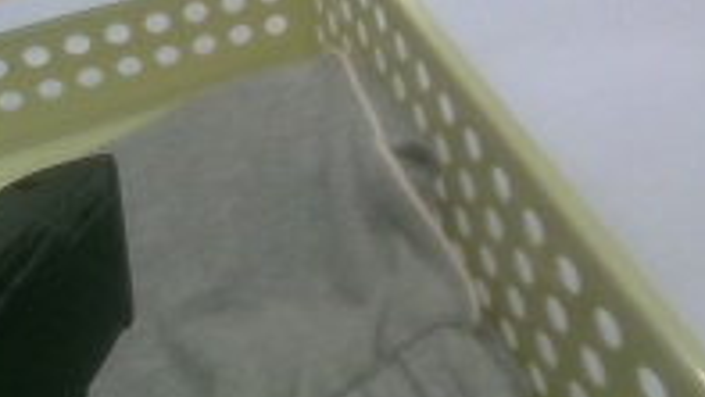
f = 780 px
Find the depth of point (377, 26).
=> 0.242 m
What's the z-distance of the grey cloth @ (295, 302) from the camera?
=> 0.220 m
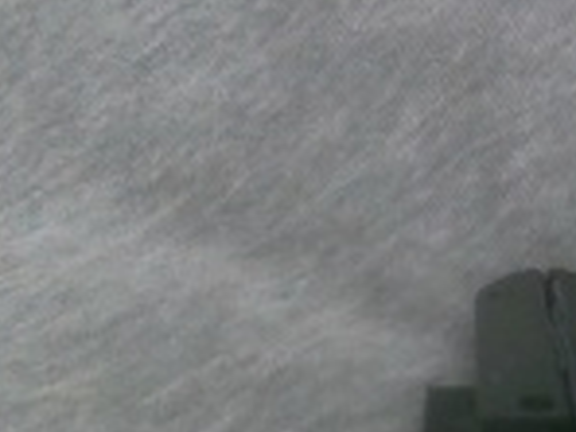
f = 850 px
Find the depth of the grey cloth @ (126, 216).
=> 0.102 m
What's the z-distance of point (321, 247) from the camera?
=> 0.099 m
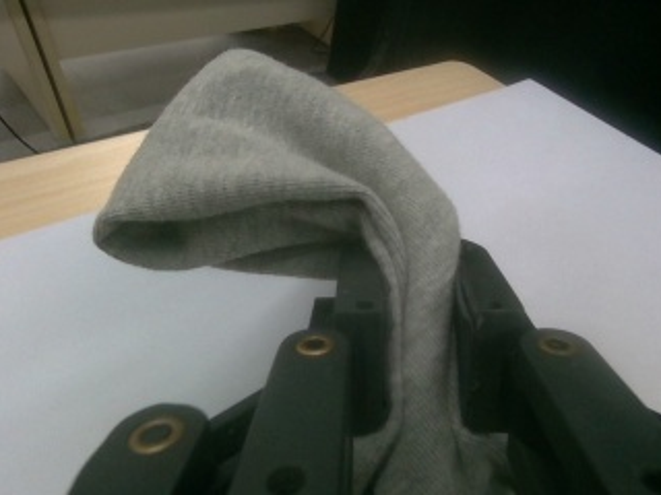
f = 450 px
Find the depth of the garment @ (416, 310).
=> 0.093 m
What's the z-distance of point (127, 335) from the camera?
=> 0.226 m
